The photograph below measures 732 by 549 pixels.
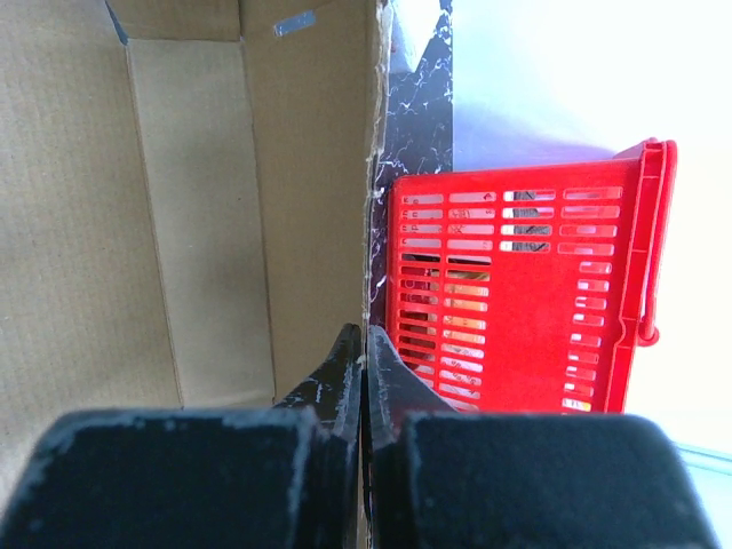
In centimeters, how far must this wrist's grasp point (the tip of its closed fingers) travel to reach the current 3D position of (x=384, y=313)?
33.9

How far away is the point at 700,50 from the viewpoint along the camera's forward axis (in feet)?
1.67

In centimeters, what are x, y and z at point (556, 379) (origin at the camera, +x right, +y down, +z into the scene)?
(16.8, 9.0, 40.4)

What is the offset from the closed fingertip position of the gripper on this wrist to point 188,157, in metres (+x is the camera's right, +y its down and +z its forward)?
(-0.075, -0.071, 0.038)

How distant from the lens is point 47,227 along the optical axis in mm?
149

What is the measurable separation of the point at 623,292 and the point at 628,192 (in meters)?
0.08

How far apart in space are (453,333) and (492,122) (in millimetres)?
355

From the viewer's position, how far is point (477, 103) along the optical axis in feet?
2.11

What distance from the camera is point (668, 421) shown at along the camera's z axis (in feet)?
0.11

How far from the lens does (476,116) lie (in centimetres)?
65.3

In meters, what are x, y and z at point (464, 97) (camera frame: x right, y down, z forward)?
(0.137, -0.264, 0.650)

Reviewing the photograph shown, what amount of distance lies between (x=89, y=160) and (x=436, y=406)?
0.490 ft

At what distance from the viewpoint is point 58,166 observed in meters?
0.15

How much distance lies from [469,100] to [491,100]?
31 mm

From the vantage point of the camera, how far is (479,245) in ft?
1.37

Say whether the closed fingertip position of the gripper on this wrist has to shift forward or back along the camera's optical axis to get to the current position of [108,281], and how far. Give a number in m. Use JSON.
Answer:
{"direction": "forward", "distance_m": 0.021}

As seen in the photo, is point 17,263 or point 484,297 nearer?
point 17,263

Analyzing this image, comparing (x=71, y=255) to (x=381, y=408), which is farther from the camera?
(x=71, y=255)

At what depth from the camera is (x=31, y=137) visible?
5.56 inches

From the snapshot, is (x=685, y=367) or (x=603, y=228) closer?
(x=603, y=228)

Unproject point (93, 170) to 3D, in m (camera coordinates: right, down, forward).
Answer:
(-0.099, -0.039, 0.158)

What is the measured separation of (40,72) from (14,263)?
62mm

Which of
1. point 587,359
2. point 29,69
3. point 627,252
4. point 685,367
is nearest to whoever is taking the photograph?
point 29,69

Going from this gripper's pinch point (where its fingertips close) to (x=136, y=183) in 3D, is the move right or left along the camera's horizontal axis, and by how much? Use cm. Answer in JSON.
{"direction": "left", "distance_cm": 9.0}

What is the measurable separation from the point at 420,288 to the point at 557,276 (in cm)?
13.3

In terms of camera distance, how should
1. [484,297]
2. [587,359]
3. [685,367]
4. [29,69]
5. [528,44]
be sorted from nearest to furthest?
[29,69], [587,359], [484,297], [528,44], [685,367]

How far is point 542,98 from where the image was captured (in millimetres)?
605
